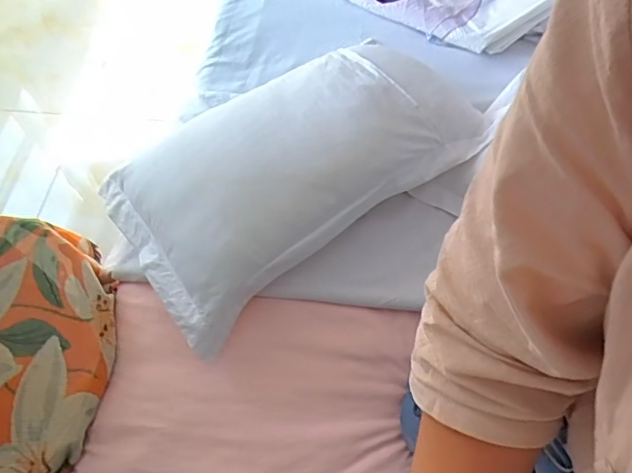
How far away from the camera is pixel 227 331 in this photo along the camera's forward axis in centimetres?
81.0

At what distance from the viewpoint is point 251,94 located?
963 millimetres

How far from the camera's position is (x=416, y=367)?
0.346 metres

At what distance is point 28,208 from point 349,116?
4.268ft

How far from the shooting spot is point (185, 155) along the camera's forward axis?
0.840m

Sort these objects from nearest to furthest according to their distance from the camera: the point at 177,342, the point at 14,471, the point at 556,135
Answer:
the point at 556,135 → the point at 14,471 → the point at 177,342

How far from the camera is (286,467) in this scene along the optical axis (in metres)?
0.767

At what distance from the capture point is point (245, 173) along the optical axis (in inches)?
31.46

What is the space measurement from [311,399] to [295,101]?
51.8 cm

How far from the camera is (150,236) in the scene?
0.876 metres

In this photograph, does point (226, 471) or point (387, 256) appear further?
point (387, 256)

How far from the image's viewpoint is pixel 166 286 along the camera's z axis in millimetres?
833

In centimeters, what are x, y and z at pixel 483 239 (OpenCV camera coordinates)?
(9.4, 0.2, 27.9)

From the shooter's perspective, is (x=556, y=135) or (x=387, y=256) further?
(x=387, y=256)

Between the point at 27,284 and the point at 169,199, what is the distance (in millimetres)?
280

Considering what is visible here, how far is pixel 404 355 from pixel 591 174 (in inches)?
28.31

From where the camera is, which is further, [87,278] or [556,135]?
[87,278]

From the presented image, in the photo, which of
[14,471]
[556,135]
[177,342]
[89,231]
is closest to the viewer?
[556,135]

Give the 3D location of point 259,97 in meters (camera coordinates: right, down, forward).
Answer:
(-0.106, -0.261, 0.940)

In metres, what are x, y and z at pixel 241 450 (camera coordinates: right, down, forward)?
(-0.115, 0.330, 0.773)

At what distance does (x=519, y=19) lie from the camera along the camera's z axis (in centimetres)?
114.0

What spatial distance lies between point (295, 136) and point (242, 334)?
1.152 feet

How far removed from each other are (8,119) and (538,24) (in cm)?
181.7
